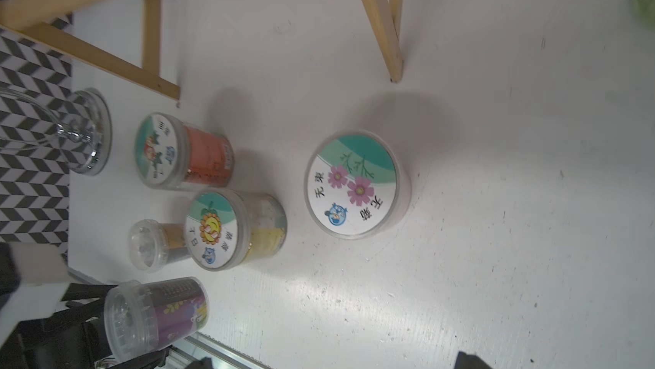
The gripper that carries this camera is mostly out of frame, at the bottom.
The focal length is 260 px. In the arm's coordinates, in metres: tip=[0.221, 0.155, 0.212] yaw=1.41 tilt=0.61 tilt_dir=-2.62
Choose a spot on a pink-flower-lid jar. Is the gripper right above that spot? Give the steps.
Pink-flower-lid jar: pixel (357, 180)
Going straight down, the gripper lands at: (393, 272)
Error right in the picture ≈ -0.016 m
Error up in the picture ≈ 0.080 m
Picture right, in the arm's axes = (cos(yaw), sin(yaw)) = (cos(1.41), sin(1.41)) = (0.160, 0.987)
Picture up, in the arm's axes = (-sin(yaw), cos(yaw)) = (-0.987, 0.160)
Move = error right × picture right + error up × picture up = -0.016 × (0.160, 0.987) + 0.080 × (-0.987, 0.160) = (-0.082, -0.003) m
New position = tip + move = (0.221, 0.155) + (-0.082, -0.003) = (0.139, 0.152) m
Length of the move = √((-0.082)² + (-0.003)²) = 0.082 m
Lined up (within 0.02 m)? 0.082 ≥ 0.02, so no
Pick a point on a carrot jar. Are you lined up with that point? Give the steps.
Carrot jar: pixel (183, 156)
Going straight down, the gripper lands at: (393, 272)
Error right in the picture ≈ -0.218 m
Error up in the picture ≈ 0.117 m
Picture right, in the arm's axes = (cos(yaw), sin(yaw)) = (cos(1.41), sin(1.41)) = (0.160, 0.987)
Picture up, in the arm's axes = (-sin(yaw), cos(yaw)) = (-0.987, 0.160)
Move = error right × picture right + error up × picture up = -0.218 × (0.160, 0.987) + 0.117 × (-0.987, 0.160) = (-0.150, -0.196) m
New position = tip + move = (0.221, 0.155) + (-0.150, -0.196) = (0.071, -0.041) m
Length of the move = √((-0.150)² + (-0.196)²) = 0.247 m
Lined up (within 0.02 m)? 0.247 ≥ 0.02, so no
